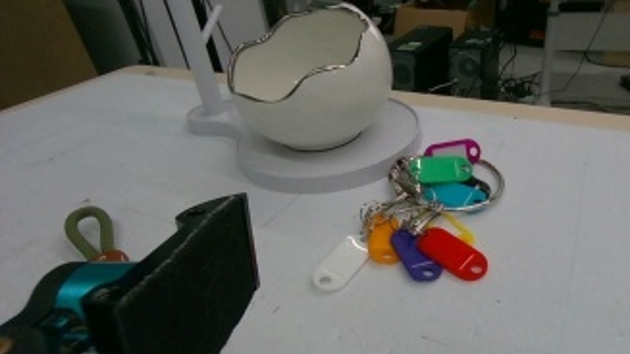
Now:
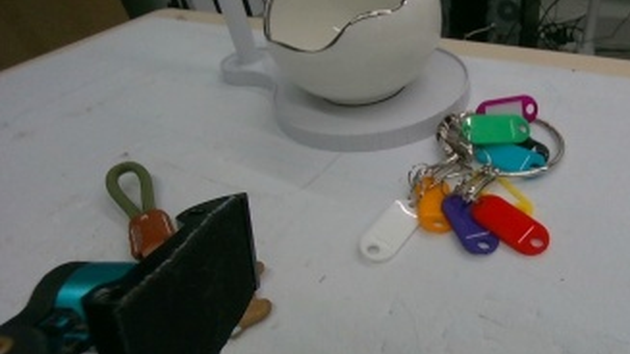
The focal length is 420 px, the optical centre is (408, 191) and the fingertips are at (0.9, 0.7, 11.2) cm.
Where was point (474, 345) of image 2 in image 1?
out of view
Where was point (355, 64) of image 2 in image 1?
[312, 113]
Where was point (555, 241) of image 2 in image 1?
[493, 267]
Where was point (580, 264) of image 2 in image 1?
[515, 287]
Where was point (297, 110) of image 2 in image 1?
[259, 156]
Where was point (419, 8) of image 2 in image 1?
[370, 63]
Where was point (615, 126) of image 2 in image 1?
[550, 165]
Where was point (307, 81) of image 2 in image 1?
[267, 129]
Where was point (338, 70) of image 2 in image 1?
[296, 118]
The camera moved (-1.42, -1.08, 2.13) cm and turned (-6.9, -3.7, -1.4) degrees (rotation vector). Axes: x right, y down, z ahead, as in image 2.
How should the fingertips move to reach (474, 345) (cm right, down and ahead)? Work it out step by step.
Match in image 1: out of view, so can't triangulate
Estimated depth ≈ 18.7 cm
Right of the camera = (x - centre x) × depth / focal length = (474 - 408) × 18.7 / 420 = 2.9 cm
Down from the camera = (y - centre y) × depth / focal length = (345 - 191) × 18.7 / 420 = 6.9 cm
From the fingertips = (right, down, depth) - fingertips = (2.9, 6.9, 18.7) - (0.9, 0.7, 11.2) = (2.0, 6.2, 7.5) cm
Between the fingers? no
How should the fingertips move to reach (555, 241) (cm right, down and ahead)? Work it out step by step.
Match in image 1: (493, 267)
Lens distortion: small
With the camera's turn undone = (493, 267) rotated by (6.9, 3.7, 1.4) degrees = (519, 219)
Shift in x = 519 - 555 = -36 px
Pixels from centre = 519 - 408 = 111 px
Depth = (focal length × move right - pixels from centre × move ahead) / shift = (420 × (-1.42) - 111 × 2.13) / (-36) = (-596.4 - 236.43) / (-36) = -832.83 / (-36) = 23.1 cm
Right of the camera = (x - centre x) × depth / focal length = (555 - 408) × 23.1 / 420 = 8.1 cm
Down from the camera = (y - centre y) × depth / focal length = (241 - 191) × 23.1 / 420 = 2.8 cm
From the fingertips = (right, down, depth) - fingertips = (8.1, 2.8, 23.1) - (0.9, 0.7, 11.2) = (7.2, 2.1, 11.9) cm
Between the fingers? no
